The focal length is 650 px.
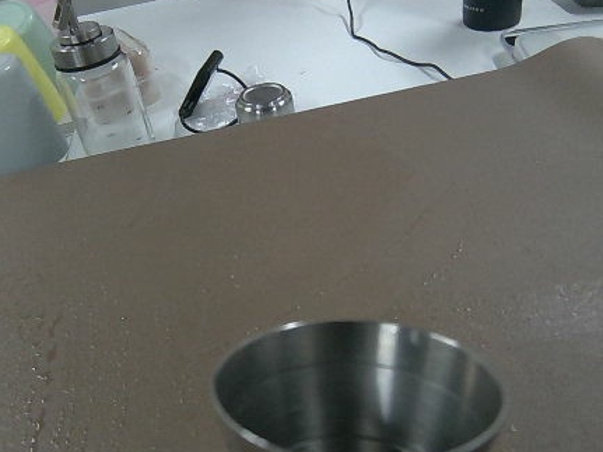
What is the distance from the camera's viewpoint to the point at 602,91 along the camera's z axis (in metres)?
0.447

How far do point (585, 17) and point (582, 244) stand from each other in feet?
1.866

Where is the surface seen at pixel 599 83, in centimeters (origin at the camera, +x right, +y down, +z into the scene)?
(20.6, -9.8, 45.5)

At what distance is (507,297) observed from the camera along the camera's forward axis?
312mm

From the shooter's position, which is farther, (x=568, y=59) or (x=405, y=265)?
(x=568, y=59)

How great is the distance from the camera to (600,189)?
366 millimetres

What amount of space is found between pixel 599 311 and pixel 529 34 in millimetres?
482

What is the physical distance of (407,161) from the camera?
1.359ft

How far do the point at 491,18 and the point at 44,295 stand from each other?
2.109 feet

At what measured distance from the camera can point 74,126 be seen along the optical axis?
1.765 ft

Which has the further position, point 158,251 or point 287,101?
point 287,101

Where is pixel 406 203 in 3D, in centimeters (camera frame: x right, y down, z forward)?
(6.1, -1.3, 38.0)

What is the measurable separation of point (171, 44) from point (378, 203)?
63.1 cm

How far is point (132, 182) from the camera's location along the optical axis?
1.441 ft

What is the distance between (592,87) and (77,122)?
0.386m

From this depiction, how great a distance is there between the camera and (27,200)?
1.441 ft

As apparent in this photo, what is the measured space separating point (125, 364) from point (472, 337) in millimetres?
163

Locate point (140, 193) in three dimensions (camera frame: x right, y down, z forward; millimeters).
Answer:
(-106, -21, 427)

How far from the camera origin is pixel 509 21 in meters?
0.799

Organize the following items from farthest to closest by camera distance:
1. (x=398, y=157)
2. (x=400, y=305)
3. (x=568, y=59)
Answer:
(x=568, y=59), (x=398, y=157), (x=400, y=305)

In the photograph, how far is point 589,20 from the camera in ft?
2.578

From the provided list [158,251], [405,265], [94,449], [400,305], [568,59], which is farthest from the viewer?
[568,59]

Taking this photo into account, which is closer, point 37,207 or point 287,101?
point 37,207
